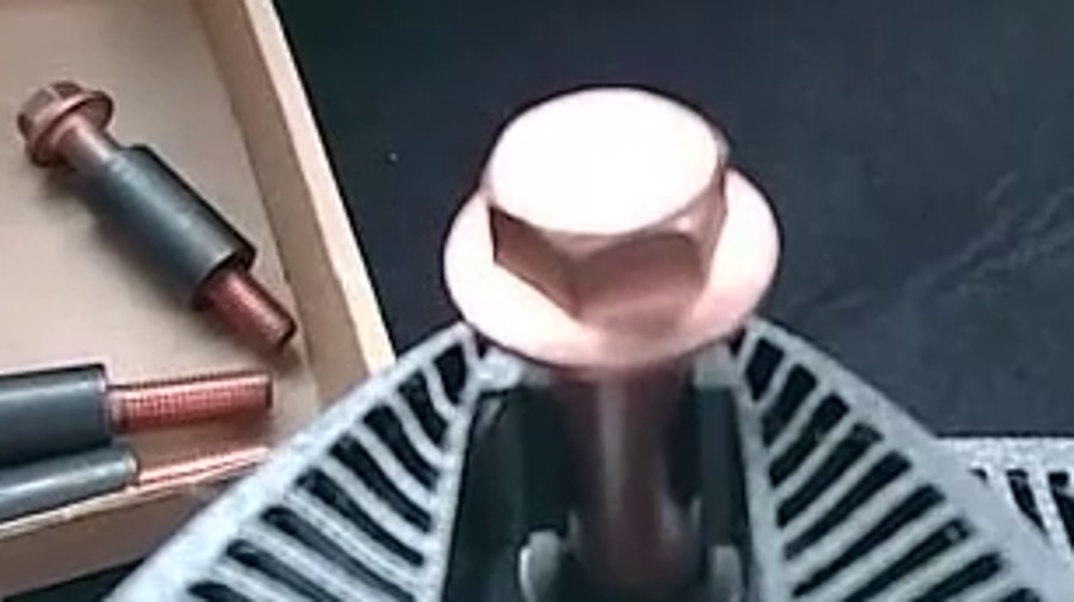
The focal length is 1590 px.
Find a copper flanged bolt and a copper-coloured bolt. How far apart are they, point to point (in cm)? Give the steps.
Copper flanged bolt: at (613, 246), depth: about 10.3 cm
Copper-coloured bolt: at (183, 243), depth: about 36.1 cm
Offset across the image: about 12.2 cm
Depth offset = 36.1 - 10.3 = 25.8 cm
Straight-line distance = sqrt(offset across the image^2 + depth offset^2) = sqrt(12.2^2 + 25.8^2) = 28.5 cm
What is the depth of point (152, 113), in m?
0.393
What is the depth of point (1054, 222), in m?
0.429
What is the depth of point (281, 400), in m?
0.357
